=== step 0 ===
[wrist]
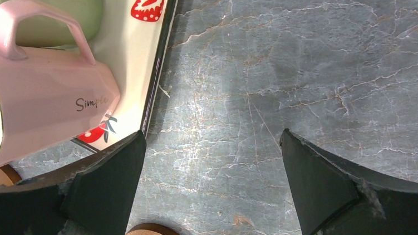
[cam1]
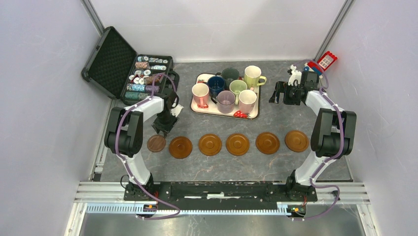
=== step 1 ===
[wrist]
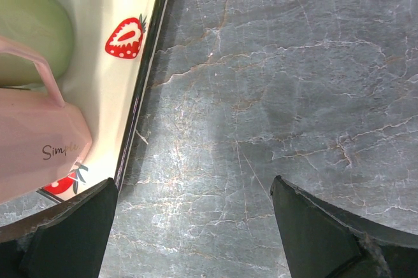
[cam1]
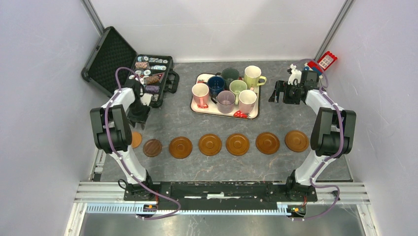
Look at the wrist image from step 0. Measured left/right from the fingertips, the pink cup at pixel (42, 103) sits 4 inches to the left.
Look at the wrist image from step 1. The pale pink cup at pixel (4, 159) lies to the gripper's left.
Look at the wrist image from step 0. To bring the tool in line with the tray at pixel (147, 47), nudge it left.
